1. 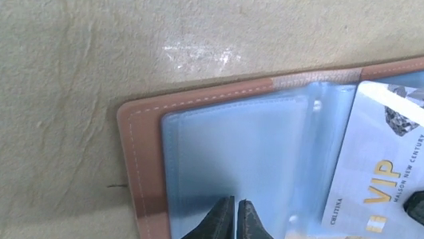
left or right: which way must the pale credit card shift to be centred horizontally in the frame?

Left.

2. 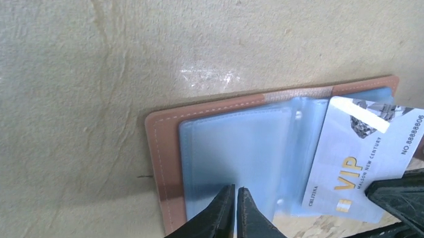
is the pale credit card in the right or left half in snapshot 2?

Right.

